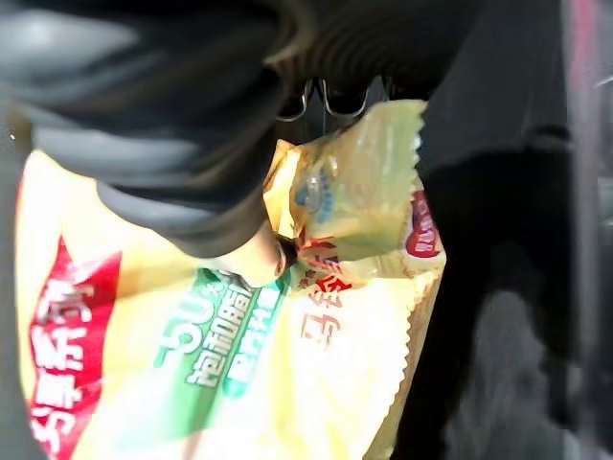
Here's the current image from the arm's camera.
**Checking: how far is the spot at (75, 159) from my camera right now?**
about 2.1 in

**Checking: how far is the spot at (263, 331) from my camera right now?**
about 5.1 in

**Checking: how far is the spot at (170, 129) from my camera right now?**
about 2.0 in

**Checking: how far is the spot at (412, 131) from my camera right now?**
about 3.9 in

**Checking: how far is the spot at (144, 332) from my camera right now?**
about 4.8 in

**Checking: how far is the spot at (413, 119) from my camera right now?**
about 3.9 in

